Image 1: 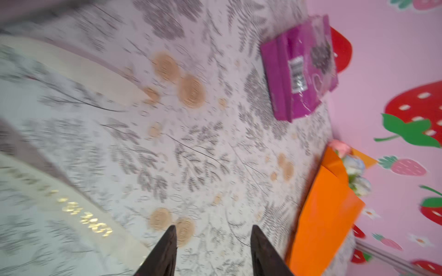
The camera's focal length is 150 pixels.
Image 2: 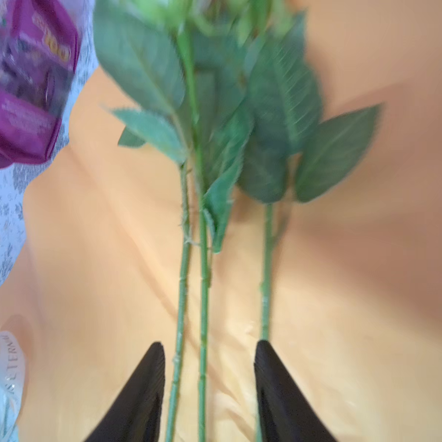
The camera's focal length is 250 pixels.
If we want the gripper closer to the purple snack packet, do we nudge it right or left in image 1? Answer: right
